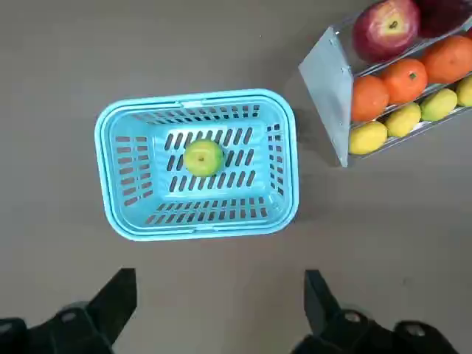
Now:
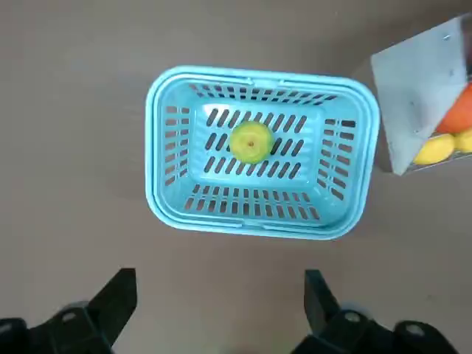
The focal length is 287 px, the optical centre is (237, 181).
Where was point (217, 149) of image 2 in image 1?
[177, 169]
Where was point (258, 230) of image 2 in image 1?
[210, 232]
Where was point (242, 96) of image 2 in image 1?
[187, 119]
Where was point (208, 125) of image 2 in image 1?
[166, 149]
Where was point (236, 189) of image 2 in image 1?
[198, 202]
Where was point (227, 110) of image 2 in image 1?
[181, 134]
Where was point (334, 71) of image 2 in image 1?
[269, 85]
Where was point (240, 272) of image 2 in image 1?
[218, 281]
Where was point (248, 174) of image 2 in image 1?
[209, 187]
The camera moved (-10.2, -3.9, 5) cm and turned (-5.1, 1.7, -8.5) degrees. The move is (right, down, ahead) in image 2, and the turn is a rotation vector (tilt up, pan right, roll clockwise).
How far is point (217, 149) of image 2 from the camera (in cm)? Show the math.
Same point in image 1: (177, 169)
Lens distortion: small
Corrected for the turn = (177, 169) rotated by (5.1, -1.7, 8.5) degrees = (172, 134)
Parallax in x = 172 - 217 = -45 px
Pixels from centre = 172 - 237 = -65 px
Depth = (focal length * move right - pixels from centre * move ahead) / parallax = (287 * (-10.2) - (-65) * 5) / (-45) = (-2927.4 - (-325)) / (-45) = -2602.4 / (-45) = 57.8 cm
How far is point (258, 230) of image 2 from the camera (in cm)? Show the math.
Same point in image 1: (210, 232)
Lens distortion: small
Corrected for the turn = (210, 232) rotated by (5.1, -1.7, 8.5) degrees = (196, 201)
Parallax in x = 196 - 258 = -62 px
Pixels from centre = 196 - 237 = -41 px
Depth = (focal length * move right - pixels from centre * move ahead) / parallax = (287 * (-10.2) - (-41) * 5) / (-62) = (-2927.4 - (-205)) / (-62) = -2722.4 / (-62) = 43.9 cm
